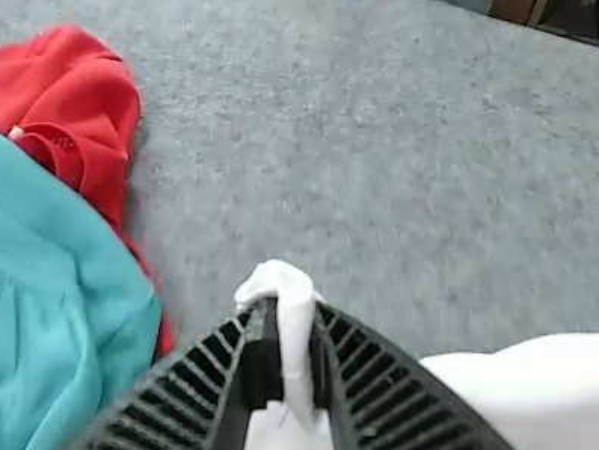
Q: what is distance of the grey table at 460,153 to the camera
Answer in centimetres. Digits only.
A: 39
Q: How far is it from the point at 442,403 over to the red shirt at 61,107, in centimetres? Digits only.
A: 28
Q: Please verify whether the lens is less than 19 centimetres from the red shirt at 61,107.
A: no
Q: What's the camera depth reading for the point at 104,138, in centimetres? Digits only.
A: 33
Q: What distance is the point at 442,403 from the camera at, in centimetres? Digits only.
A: 10
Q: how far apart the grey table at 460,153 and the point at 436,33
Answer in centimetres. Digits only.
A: 11
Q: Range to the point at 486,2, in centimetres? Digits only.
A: 100
